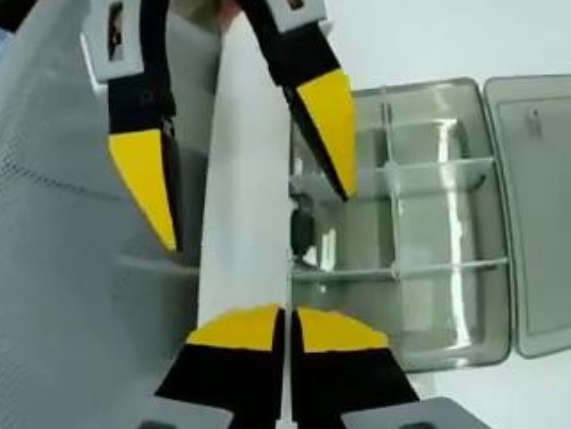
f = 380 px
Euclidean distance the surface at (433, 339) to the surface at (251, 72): 24cm.
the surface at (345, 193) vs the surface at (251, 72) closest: The surface at (345, 193).
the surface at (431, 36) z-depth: 25cm.
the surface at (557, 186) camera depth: 18cm.
